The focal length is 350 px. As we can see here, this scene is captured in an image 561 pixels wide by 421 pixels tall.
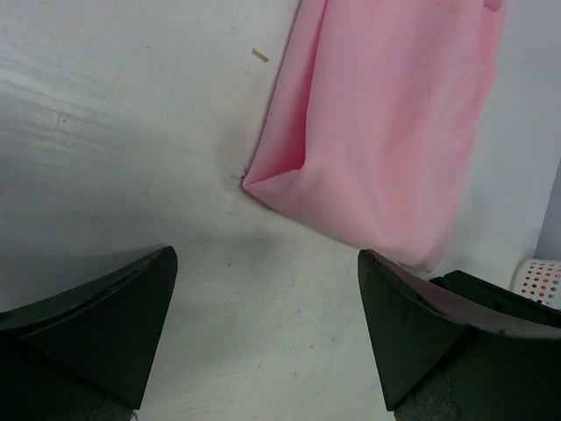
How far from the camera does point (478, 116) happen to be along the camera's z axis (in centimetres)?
32.5

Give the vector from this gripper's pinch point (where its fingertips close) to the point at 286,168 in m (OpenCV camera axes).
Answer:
(0.009, -0.040, 0.022)

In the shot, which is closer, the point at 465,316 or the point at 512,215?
the point at 465,316

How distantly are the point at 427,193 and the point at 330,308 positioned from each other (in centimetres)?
12.9

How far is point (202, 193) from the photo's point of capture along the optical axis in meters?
0.154

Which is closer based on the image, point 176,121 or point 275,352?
point 176,121

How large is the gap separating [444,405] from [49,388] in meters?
0.082

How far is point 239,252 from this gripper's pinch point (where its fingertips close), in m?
0.029

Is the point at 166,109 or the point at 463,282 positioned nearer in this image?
the point at 166,109

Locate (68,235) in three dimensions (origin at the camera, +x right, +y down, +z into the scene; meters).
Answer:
(-0.075, 0.007, 0.122)

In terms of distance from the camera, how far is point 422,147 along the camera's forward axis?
25.8 cm

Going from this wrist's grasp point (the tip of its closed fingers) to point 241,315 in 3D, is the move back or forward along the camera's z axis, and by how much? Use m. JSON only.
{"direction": "forward", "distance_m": 0.033}

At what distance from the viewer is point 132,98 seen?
0.127m

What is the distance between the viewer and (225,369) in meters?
0.182

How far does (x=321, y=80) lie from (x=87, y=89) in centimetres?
10.8

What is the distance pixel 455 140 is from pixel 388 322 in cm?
26.6

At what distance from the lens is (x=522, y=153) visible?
18.85 inches

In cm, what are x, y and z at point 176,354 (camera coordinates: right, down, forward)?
(-4.8, 6.6, 16.1)

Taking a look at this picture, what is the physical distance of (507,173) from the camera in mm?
447

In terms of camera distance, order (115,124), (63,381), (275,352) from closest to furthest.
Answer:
(63,381)
(115,124)
(275,352)

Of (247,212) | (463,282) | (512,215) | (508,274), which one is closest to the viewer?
(247,212)

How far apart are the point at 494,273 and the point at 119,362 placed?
53.7 cm

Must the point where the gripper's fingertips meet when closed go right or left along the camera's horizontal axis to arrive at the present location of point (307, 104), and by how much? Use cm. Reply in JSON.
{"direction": "right", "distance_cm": 1.9}

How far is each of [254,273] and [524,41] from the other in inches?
17.23

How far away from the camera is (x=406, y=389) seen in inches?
3.66

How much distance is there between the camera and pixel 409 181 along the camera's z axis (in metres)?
0.260

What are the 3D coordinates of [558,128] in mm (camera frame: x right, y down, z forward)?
(488, -150, 594)
